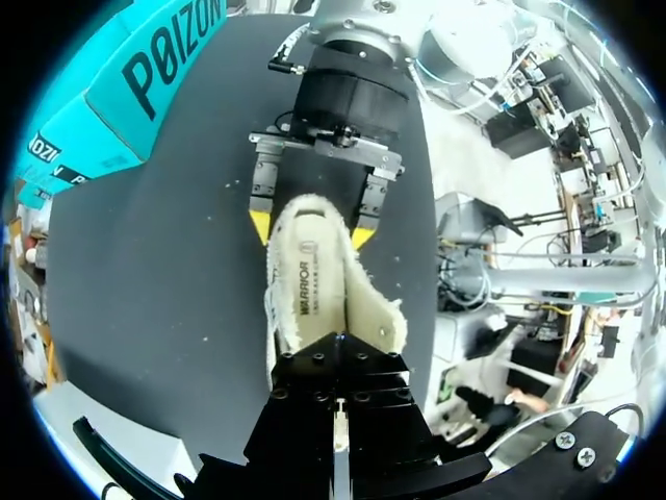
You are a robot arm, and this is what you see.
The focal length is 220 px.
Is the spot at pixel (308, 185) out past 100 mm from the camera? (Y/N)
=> Y
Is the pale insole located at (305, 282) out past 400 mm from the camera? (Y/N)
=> N
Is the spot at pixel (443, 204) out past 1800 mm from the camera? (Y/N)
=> N
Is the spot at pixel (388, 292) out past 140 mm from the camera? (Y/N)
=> Y
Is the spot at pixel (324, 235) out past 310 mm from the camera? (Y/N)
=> N
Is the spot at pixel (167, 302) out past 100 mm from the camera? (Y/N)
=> Y
